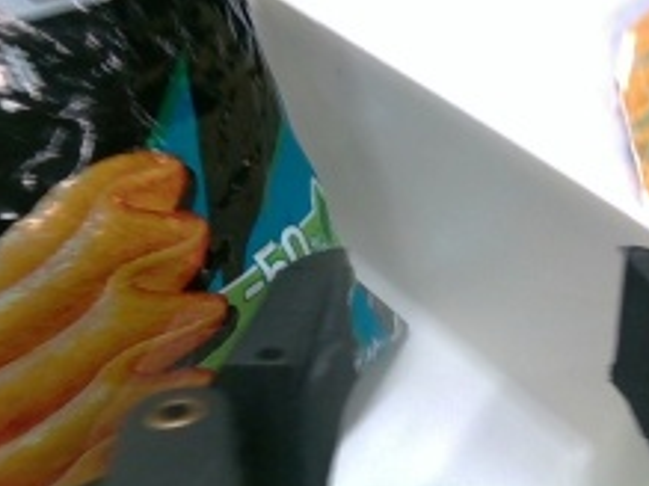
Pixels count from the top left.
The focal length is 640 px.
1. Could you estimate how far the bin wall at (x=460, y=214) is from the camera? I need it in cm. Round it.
About 17 centimeters.
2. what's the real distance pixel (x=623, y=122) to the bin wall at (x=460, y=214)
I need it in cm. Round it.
About 16 centimeters.
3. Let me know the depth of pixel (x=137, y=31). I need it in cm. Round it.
About 13 centimeters.
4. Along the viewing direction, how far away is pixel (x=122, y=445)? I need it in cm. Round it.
About 7 centimeters.
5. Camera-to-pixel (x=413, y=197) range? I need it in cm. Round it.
About 18 centimeters.
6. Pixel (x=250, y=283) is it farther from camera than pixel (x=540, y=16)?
No.
